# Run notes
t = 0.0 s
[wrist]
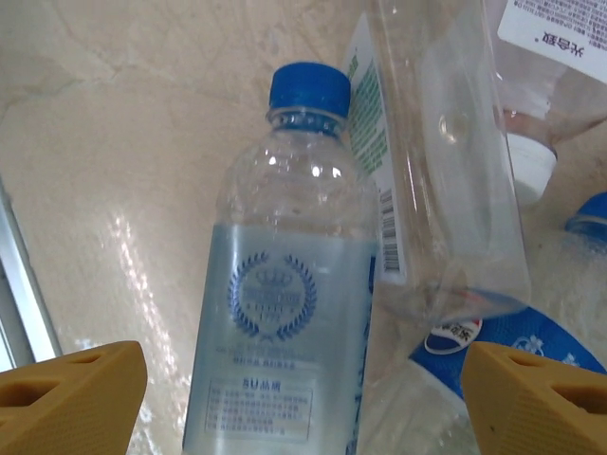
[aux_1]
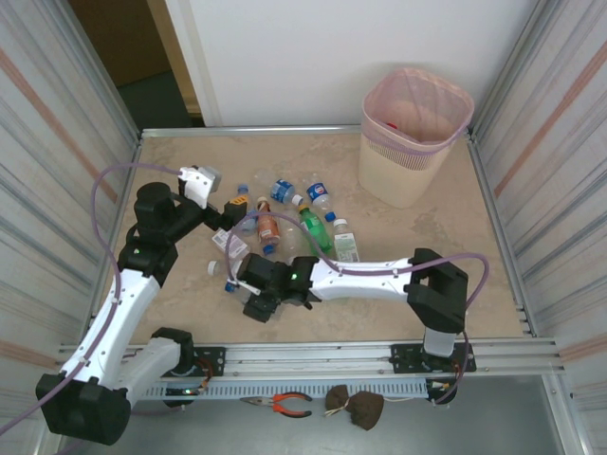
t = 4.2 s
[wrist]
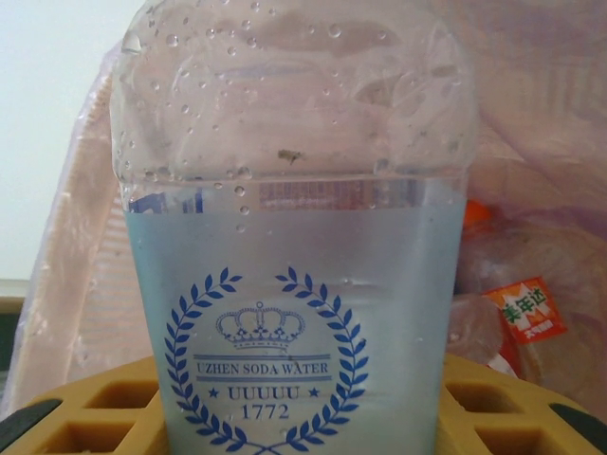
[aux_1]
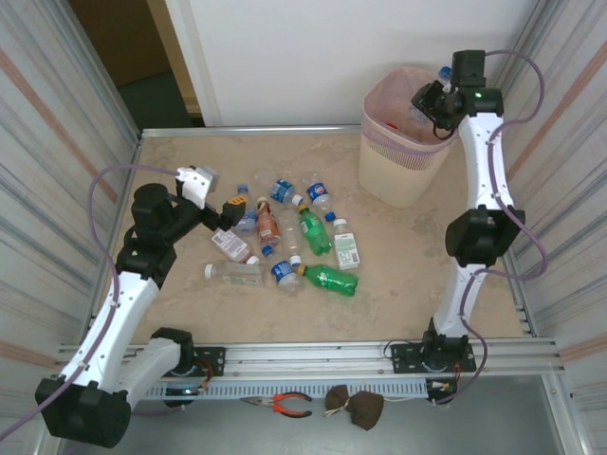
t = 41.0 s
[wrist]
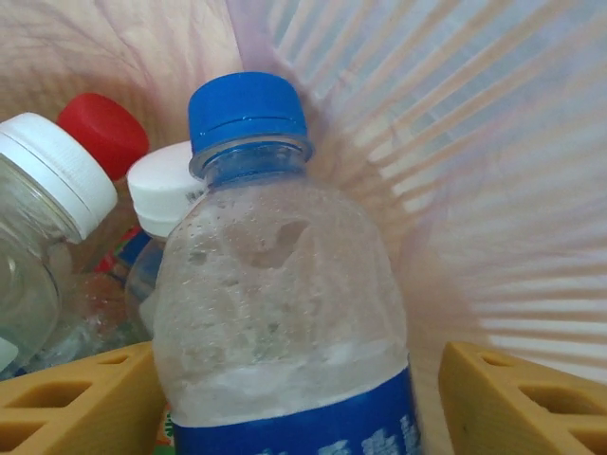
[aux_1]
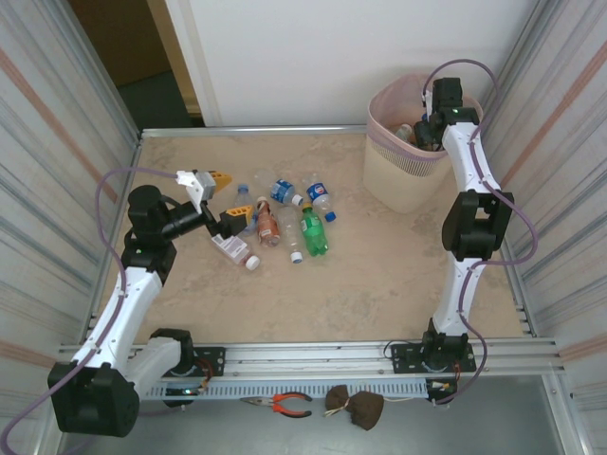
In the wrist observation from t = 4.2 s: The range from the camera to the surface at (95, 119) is 162 millimetres.
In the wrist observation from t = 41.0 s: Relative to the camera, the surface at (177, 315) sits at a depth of 74 millimetres.
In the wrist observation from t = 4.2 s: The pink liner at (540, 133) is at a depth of 166 millimetres.
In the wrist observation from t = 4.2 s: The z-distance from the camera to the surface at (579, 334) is 282 millimetres.
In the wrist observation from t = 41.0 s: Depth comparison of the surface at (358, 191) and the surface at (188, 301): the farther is the surface at (358, 191).
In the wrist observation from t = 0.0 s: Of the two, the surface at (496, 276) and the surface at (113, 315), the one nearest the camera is the surface at (496, 276).
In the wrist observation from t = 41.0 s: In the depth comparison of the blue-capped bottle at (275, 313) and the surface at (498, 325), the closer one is the blue-capped bottle at (275, 313).
